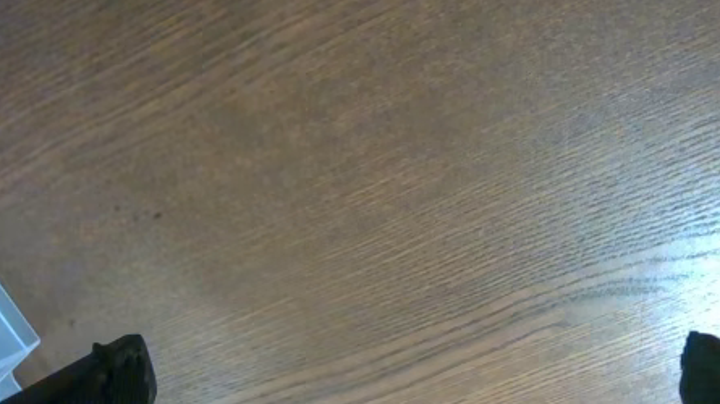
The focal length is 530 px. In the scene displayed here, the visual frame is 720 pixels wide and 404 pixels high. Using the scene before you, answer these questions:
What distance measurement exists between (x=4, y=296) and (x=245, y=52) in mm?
180

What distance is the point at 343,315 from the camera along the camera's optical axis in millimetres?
266

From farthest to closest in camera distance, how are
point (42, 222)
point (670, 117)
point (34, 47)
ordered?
1. point (42, 222)
2. point (34, 47)
3. point (670, 117)

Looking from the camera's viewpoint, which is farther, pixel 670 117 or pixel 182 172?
pixel 182 172

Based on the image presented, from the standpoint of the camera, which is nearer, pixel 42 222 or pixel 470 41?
pixel 470 41

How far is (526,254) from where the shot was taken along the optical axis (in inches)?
9.62

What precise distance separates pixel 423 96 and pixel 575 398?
0.565 feet

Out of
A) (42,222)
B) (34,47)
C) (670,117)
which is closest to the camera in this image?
(670,117)

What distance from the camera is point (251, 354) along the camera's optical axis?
0.279m

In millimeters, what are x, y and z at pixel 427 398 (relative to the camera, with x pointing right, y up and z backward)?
(36, -101, -274)

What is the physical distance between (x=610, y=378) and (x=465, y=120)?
0.497 ft

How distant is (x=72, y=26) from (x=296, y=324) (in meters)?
0.172

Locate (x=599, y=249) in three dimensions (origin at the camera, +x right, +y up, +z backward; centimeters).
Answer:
(11.3, -2.2, -23.9)

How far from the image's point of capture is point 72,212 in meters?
0.267

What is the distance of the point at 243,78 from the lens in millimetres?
236

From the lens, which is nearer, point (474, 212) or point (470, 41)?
point (470, 41)

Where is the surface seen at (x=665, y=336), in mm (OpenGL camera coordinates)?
(150, -66, -248)

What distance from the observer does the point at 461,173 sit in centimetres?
23.7

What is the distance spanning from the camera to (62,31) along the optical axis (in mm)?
240

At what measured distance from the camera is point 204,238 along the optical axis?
0.262 meters

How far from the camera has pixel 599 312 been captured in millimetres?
248

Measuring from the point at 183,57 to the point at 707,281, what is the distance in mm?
264

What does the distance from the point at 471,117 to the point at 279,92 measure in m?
0.087
